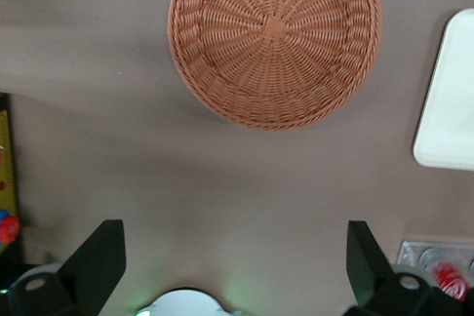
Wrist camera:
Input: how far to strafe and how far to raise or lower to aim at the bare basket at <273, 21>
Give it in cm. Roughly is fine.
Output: right by 2, up by 11
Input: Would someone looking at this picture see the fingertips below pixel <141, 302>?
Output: no
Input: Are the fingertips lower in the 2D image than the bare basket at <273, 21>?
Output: yes
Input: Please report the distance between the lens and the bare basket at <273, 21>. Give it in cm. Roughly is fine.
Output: 55
